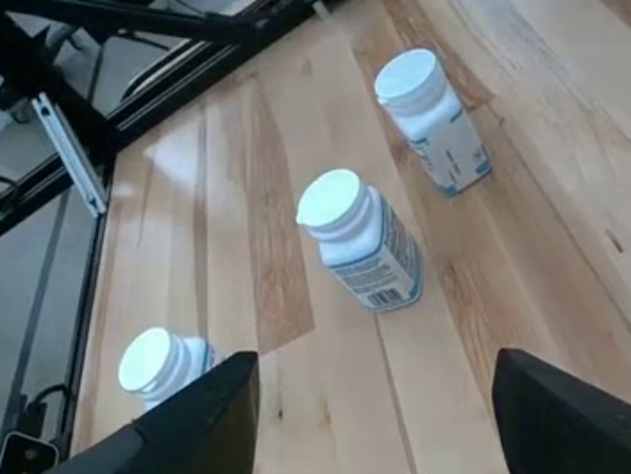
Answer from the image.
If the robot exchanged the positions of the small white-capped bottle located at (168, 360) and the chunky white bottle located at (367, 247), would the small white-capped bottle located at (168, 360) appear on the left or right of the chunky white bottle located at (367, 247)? right
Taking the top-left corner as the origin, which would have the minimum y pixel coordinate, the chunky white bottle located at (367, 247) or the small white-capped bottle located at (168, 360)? the chunky white bottle
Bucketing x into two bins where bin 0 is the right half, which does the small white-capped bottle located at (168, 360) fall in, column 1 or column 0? column 1
